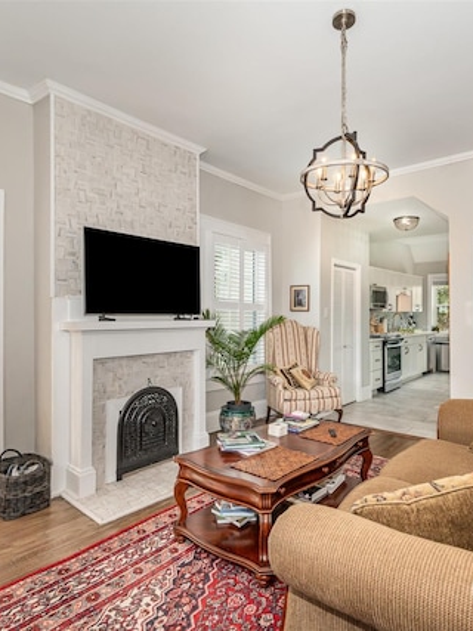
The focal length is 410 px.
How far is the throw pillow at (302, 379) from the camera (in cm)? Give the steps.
Edges: (293, 366), (311, 388)
Real span ≈ 33.4 cm
Span in the image = √((311 − 293)² + (388 − 366)²) = 28 px
Depth = focal length × real span / span in the image = 410 × 33.4 / 28 = 489.1 cm
